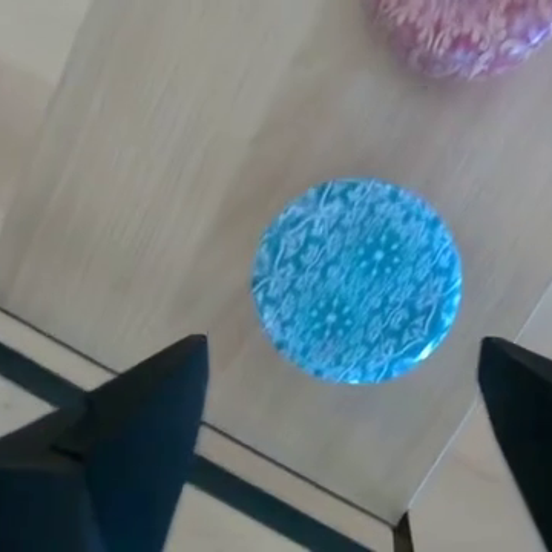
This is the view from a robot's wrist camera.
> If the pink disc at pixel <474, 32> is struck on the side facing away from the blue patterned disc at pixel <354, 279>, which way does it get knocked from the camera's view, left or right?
Left.
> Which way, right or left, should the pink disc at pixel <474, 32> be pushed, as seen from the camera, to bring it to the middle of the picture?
Left.
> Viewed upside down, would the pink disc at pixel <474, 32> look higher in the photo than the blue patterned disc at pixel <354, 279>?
No.
